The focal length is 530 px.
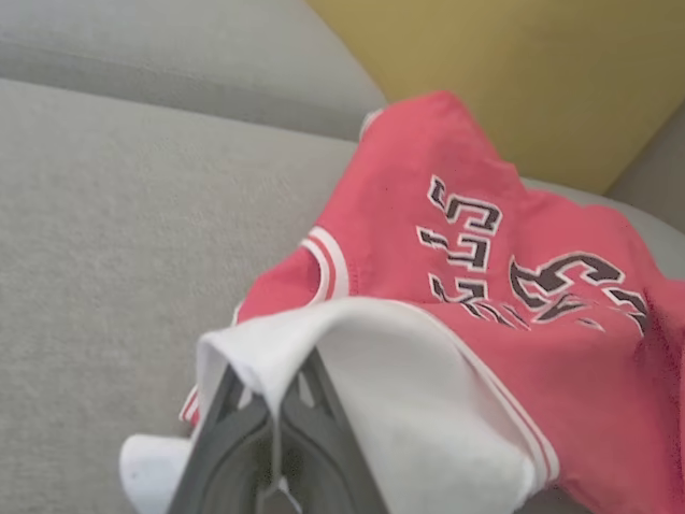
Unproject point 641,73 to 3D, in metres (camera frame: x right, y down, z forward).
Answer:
(0.351, -0.216, 0.676)

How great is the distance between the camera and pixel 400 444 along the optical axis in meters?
0.118

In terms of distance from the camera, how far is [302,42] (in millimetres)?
708

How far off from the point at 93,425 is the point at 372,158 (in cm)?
21.1

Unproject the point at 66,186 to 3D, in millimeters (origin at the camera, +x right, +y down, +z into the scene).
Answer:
(-139, -36, 251)

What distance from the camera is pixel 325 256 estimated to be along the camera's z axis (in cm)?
23.9

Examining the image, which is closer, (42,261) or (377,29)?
(42,261)

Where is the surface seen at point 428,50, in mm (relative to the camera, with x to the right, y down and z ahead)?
(110, -271, 726)

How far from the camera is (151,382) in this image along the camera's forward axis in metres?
0.185

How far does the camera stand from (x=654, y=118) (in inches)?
29.37

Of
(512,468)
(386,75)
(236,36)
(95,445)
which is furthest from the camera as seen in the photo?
(386,75)

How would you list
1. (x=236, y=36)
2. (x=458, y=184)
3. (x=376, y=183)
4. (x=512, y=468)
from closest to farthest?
(x=512, y=468)
(x=376, y=183)
(x=458, y=184)
(x=236, y=36)

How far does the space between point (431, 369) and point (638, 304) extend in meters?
0.223

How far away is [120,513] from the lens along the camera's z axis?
0.148 metres

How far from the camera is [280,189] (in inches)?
12.95

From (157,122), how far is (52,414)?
243mm

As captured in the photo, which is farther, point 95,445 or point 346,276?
point 346,276

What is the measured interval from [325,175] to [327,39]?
1.666 feet

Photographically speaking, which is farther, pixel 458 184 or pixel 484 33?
pixel 484 33

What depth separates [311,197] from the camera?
33.7 cm

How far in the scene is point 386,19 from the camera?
2.683ft

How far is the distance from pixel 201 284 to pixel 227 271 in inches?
0.65

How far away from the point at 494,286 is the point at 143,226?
0.651ft
